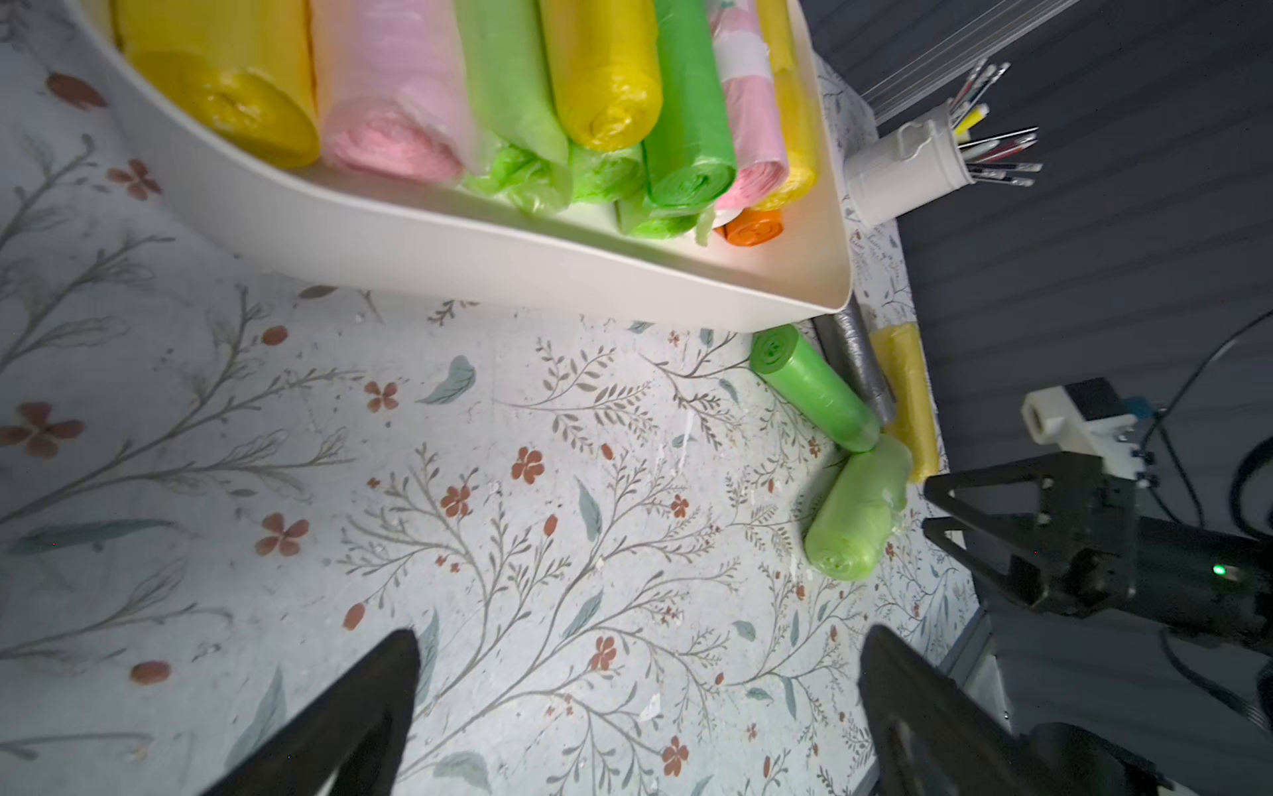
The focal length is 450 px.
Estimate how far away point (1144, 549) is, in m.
0.247
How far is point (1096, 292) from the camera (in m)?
0.546
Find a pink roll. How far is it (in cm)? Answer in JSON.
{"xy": [395, 117], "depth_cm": 15.2}
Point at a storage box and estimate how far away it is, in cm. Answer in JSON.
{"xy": [324, 225], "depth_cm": 11.8}
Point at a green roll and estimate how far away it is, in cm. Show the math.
Pixel: (789, 363)
Edges: (796, 408), (833, 371)
Size in pixels = sqrt((833 - 796)**2 + (408 - 371)**2) = 52 px
Real size ~ 3.9 cm
Depth = focal length * real size / size in pixels = 450 * 3.9 / 52 = 33.8 cm
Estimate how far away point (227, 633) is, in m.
0.137
